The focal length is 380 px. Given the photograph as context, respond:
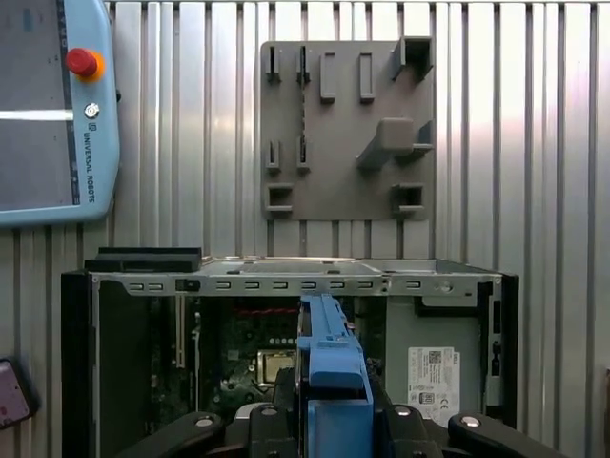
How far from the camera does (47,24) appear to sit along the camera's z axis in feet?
1.39

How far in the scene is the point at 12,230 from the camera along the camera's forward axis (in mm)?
464

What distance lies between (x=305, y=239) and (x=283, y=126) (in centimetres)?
13.9

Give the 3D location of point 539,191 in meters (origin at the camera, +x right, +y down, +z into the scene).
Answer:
(0.289, -0.052, 0.461)

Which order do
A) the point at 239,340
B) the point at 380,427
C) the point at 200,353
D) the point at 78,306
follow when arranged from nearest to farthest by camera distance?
the point at 380,427, the point at 78,306, the point at 200,353, the point at 239,340

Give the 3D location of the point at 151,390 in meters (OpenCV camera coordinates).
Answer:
(-0.185, 0.189, 0.449)

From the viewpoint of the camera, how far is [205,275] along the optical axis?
0.30 metres

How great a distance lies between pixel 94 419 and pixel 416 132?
1.422 feet

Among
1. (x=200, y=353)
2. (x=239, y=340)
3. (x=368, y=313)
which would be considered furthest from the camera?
(x=239, y=340)

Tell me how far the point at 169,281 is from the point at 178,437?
0.684 ft

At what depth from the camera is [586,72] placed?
1.505 ft

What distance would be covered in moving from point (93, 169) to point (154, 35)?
183 millimetres

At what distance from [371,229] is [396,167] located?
80 mm

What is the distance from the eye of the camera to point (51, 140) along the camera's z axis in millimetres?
430

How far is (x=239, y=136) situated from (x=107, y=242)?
0.21 m

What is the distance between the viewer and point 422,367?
30.8 cm

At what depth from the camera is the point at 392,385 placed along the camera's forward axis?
1.014 ft

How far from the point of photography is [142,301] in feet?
1.39

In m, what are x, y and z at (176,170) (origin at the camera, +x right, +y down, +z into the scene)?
(-0.158, -0.077, 0.462)

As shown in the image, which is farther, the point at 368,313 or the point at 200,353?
the point at 368,313

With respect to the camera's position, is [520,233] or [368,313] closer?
[368,313]

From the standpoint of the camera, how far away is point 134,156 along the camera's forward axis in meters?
0.46

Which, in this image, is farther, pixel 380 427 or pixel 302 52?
pixel 302 52
